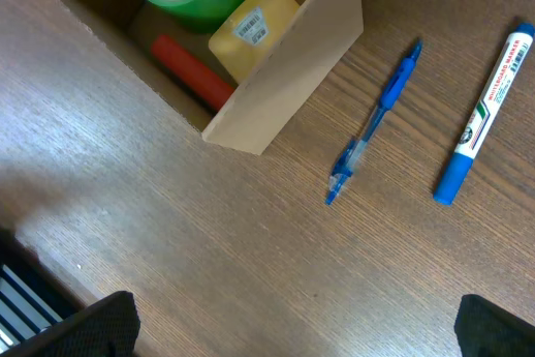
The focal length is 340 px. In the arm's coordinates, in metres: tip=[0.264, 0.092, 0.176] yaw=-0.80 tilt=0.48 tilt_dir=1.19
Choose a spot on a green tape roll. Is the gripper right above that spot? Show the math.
Green tape roll: at (201, 15)
Going straight down, the gripper lands at: (345, 229)
Gap right in the image ≈ -0.115 m
Gap up in the image ≈ 0.174 m
Image right, in the arm's axes = (cos(yaw), sin(yaw)) = (cos(-0.80), sin(-0.80)) = (0.697, -0.717)
Image up, in the arm's axes = (-sin(yaw), cos(yaw)) = (0.717, 0.697)
Move = gap right × image right + gap up × image up = -0.115 × (0.697, -0.717) + 0.174 × (0.717, 0.697) = (0.045, 0.204) m
Goal = tip + move = (0.264, 0.092) + (0.045, 0.204) = (0.309, 0.296) m
Length of the move = √(0.045² + 0.204²) = 0.209 m
Lined up (within 0.02 m)? 0.209 ≥ 0.02, so no
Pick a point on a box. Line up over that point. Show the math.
Box: at (126, 22)
Going straight down, the gripper lands at: (345, 229)
Gap right in the image ≈ -0.209 m
Gap up in the image ≈ 0.191 m
Image right, in the arm's axes = (cos(yaw), sin(yaw)) = (cos(-0.80), sin(-0.80)) = (0.697, -0.717)
Image up, in the arm's axes = (-sin(yaw), cos(yaw)) = (0.717, 0.697)
Move = gap right × image right + gap up × image up = -0.209 × (0.697, -0.717) + 0.191 × (0.717, 0.697) = (-0.009, 0.283) m
Goal = tip + move = (0.264, 0.092) + (-0.009, 0.283) = (0.255, 0.375) m
Length of the move = √((-0.009)² + 0.283²) = 0.283 m
Lined up already (within 0.02 m)? 0.283 ≥ 0.02, so no
